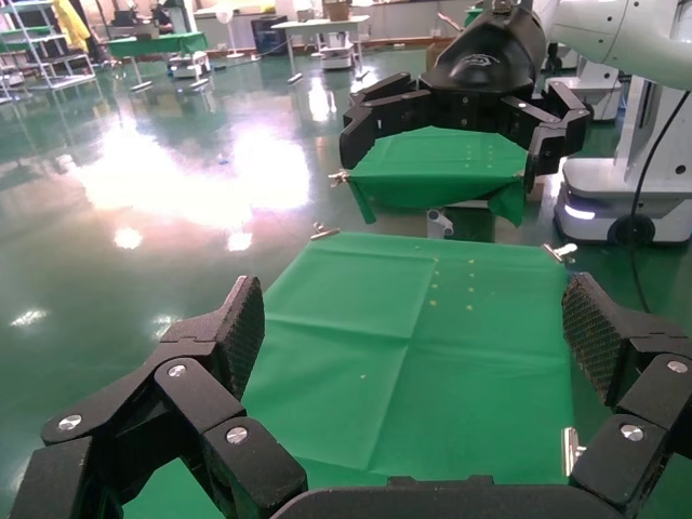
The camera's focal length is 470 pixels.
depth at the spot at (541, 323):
85.0 centimeters
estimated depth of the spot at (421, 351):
81.4 centimeters
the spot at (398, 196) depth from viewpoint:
162.4 centimeters
